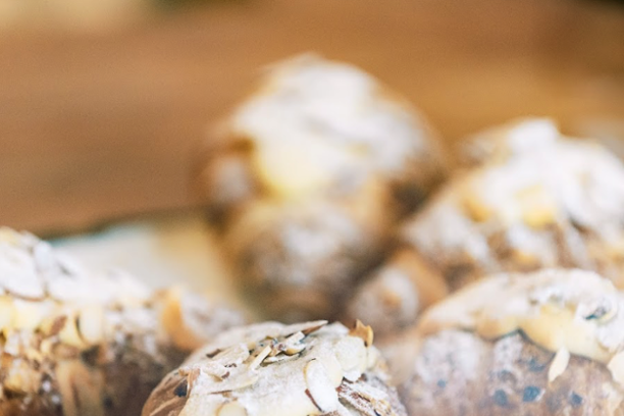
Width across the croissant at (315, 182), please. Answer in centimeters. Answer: 8.3
